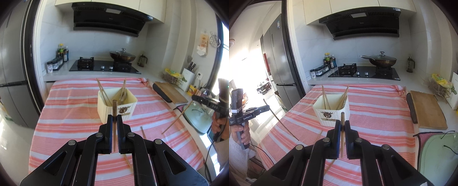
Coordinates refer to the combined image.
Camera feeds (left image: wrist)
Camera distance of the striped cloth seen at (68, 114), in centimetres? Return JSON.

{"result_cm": 40}

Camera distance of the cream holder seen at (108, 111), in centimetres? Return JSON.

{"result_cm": 35}

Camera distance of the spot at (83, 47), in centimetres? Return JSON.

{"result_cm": 103}

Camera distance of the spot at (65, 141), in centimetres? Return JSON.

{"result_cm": 29}

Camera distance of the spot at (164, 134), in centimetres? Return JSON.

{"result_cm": 38}

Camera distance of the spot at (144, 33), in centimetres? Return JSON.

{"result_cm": 108}

